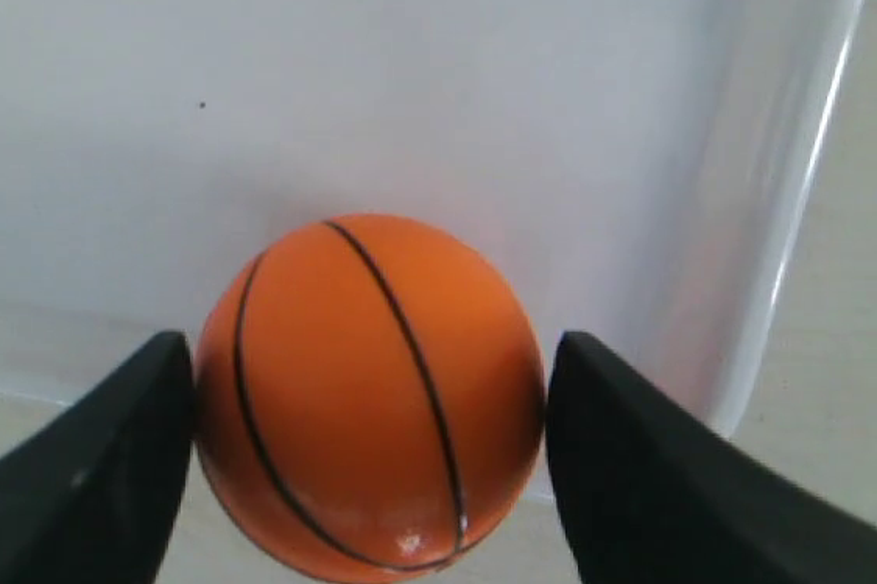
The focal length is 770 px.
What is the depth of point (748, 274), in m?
0.148
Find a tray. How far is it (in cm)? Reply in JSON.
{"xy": [164, 56], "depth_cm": 15.4}
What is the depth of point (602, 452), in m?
0.097
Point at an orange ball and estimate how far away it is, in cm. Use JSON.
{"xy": [371, 371], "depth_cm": 10.4}
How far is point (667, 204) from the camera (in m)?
0.150
